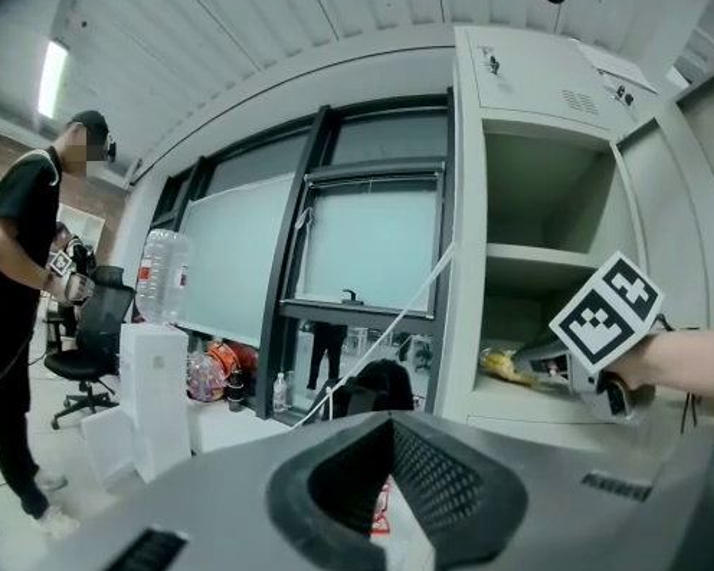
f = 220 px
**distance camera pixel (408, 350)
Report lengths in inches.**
42.5 inches

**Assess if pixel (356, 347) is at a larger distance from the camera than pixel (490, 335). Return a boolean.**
true

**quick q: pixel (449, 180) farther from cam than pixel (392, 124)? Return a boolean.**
false

